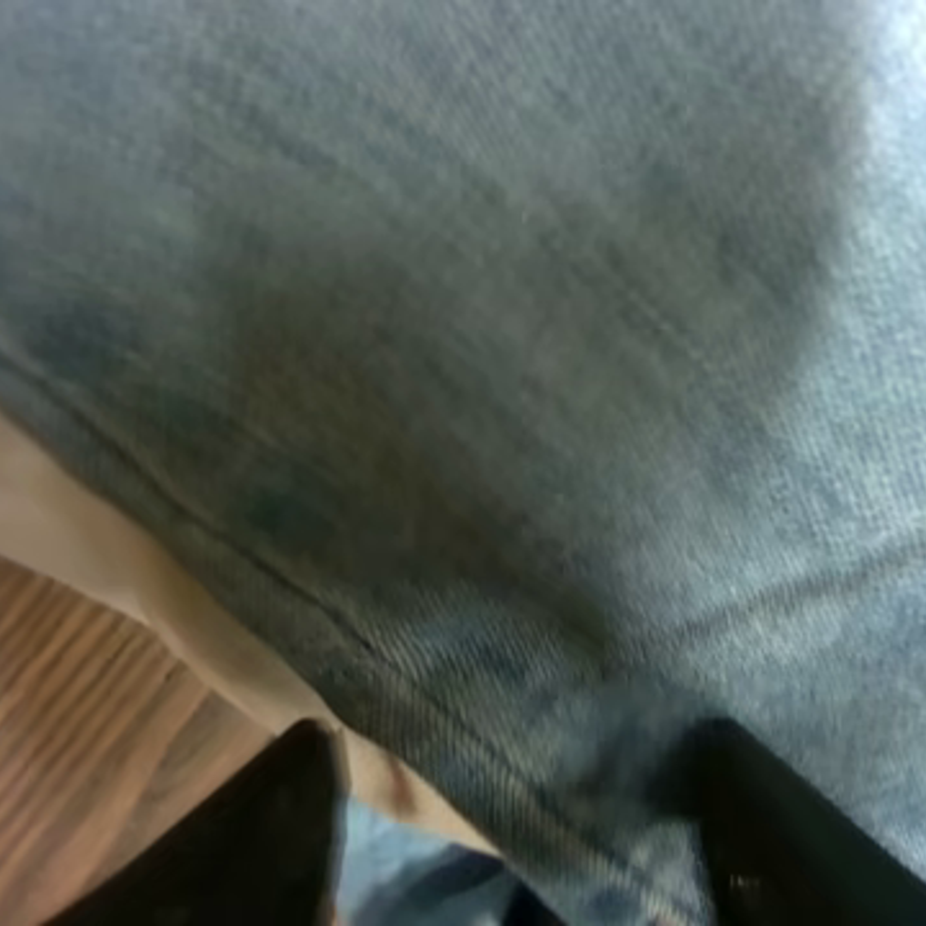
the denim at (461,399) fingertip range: 4 centimetres
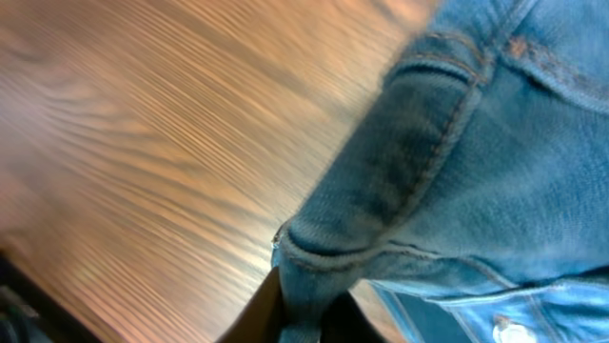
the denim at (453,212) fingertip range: 13 centimetres
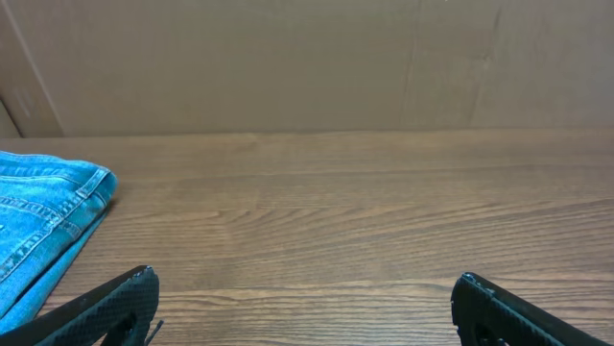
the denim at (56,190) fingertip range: 37 centimetres
